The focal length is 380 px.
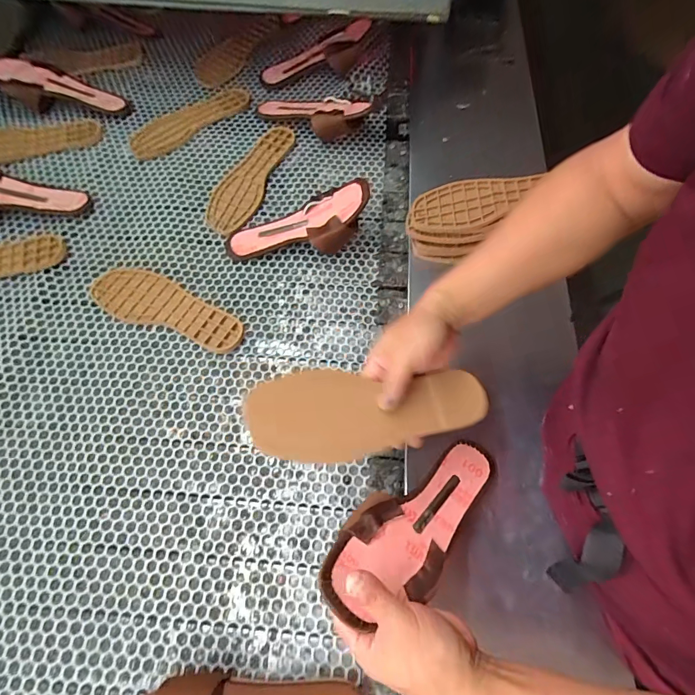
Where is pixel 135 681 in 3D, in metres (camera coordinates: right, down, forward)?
(-0.230, 0.362, 0.413)

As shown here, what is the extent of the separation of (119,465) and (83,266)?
34.2 cm

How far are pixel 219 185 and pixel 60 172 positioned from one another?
29.3 cm

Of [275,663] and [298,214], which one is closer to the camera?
[275,663]

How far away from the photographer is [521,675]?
282mm

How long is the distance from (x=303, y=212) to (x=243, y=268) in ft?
0.44

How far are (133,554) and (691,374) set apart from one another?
0.57 m

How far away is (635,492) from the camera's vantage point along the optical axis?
0.25 meters

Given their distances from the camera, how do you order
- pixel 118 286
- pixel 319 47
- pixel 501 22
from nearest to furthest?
pixel 118 286 → pixel 319 47 → pixel 501 22

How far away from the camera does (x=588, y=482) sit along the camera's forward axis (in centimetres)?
29.6

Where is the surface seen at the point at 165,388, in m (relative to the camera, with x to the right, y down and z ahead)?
(-0.261, 0.059, 0.546)

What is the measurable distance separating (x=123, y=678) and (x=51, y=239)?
62.9 centimetres

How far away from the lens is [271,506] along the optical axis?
484 mm

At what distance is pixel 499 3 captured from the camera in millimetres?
877

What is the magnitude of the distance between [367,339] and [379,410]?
0.715 ft

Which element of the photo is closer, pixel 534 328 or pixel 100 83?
pixel 534 328

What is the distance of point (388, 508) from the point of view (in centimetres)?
39.4

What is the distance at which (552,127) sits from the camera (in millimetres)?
1445

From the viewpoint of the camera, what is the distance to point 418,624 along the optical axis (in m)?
0.29

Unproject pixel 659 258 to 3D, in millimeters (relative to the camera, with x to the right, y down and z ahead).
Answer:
(206, -59, 252)

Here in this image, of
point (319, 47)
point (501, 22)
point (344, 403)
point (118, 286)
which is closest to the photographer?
point (344, 403)

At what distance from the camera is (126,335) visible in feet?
1.89

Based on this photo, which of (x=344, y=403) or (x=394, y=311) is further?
(x=394, y=311)
